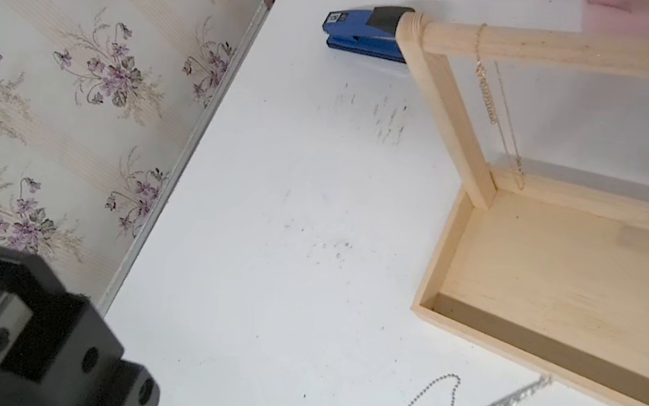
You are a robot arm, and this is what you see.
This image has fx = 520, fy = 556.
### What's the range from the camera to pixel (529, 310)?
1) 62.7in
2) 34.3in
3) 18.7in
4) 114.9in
3

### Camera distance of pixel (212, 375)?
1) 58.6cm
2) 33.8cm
1

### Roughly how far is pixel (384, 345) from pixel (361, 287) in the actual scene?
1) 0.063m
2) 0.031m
1

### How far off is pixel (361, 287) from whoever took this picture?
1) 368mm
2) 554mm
2

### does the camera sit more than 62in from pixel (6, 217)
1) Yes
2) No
2

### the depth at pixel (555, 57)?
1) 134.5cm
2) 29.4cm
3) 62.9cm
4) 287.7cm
2

